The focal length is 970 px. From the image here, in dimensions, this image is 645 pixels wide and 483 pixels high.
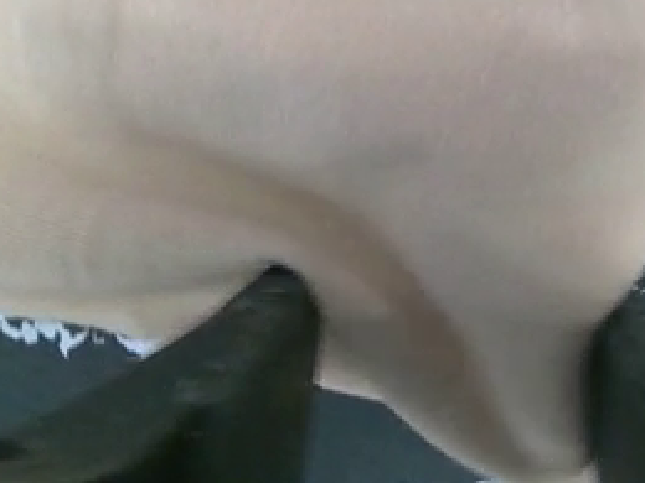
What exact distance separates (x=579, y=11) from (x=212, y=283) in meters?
0.069

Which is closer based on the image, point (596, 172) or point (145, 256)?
point (596, 172)

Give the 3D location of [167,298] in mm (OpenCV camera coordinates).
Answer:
(-23, 8, 155)

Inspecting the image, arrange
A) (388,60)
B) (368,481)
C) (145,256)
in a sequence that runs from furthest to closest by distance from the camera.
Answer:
(368,481), (145,256), (388,60)

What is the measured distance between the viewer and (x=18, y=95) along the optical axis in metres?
0.143

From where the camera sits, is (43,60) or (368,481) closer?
(43,60)

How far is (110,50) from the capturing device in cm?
13.3

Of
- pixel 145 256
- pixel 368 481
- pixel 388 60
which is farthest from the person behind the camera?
pixel 368 481

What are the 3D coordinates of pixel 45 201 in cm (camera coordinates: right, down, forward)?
(-4.1, -0.6, 15.1)

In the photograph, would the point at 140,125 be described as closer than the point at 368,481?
Yes

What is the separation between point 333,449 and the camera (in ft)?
0.570

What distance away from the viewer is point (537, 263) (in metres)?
0.133

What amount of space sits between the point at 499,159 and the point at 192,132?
0.043m

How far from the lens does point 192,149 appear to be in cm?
14.0

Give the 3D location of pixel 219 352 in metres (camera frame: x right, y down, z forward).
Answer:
(-0.011, 0.012, 0.107)

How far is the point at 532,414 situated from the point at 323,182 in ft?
0.158

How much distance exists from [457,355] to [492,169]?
0.106 feet

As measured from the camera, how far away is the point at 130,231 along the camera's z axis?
150mm

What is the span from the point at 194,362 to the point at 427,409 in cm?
5.9

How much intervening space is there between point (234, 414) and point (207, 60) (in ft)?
0.174

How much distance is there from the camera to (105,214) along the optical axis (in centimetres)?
15.0

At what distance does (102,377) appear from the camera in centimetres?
17.8

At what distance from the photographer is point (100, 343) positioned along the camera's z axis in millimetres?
175
